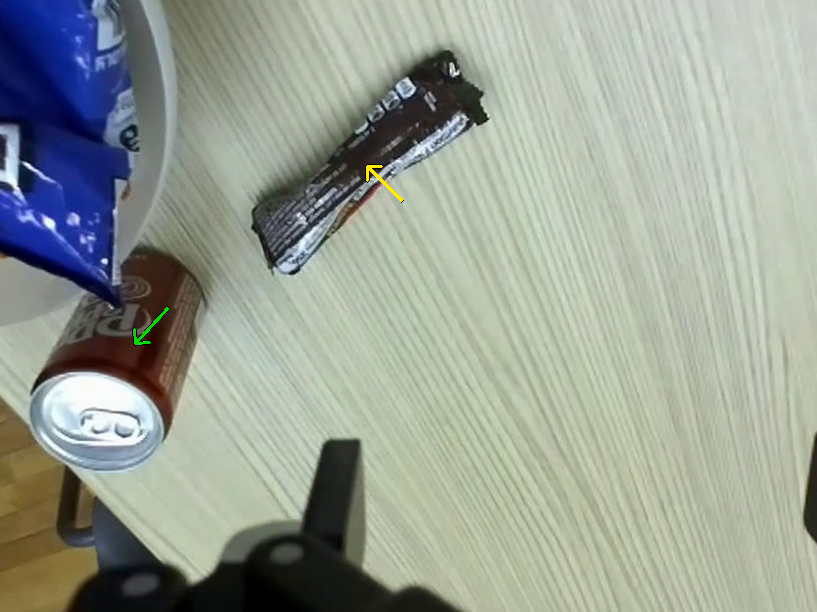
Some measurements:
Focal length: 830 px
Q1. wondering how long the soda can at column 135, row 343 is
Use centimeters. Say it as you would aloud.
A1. eleven centimetres

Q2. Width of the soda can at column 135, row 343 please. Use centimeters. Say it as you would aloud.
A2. six centimetres

